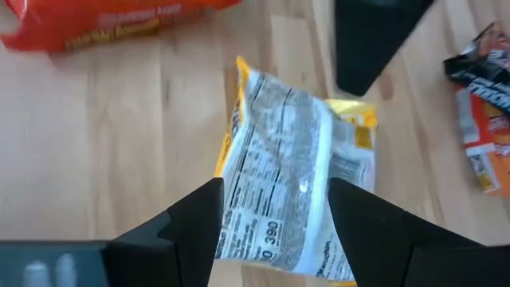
**Question:** left or right of the gripper, the far-corner orange packet @ <64, 25>?
**Answer:** left

**Question:** Please tell me the depth of the far-corner orange packet @ <64, 25> as seen from the camera. Give it in millimetres. Roughly is fine.
**Answer:** 148 millimetres

